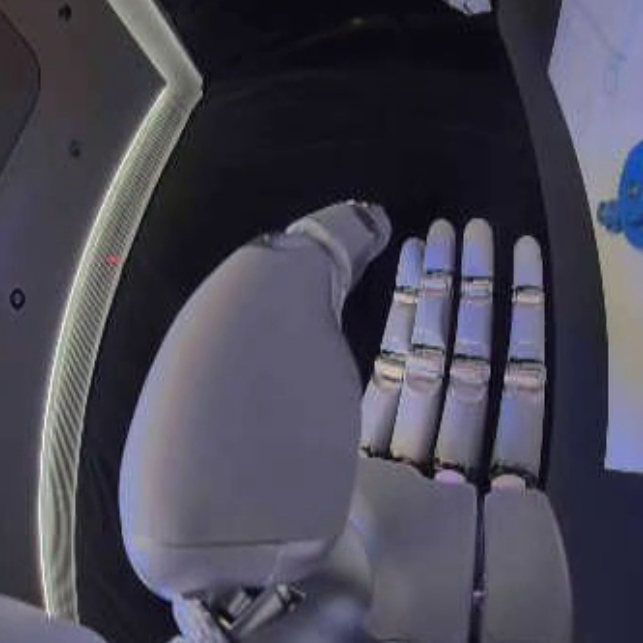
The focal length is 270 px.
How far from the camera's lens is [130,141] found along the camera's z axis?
1.063 m

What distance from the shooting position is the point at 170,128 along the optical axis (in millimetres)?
1211

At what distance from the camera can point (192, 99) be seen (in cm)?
128.7

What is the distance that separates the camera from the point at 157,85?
1130 millimetres

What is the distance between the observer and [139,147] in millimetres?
1102

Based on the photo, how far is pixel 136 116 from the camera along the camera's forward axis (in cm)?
106.9

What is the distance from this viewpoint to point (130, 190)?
1.087 meters

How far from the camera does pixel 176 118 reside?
1.232 m

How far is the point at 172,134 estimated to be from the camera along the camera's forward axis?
1.224m
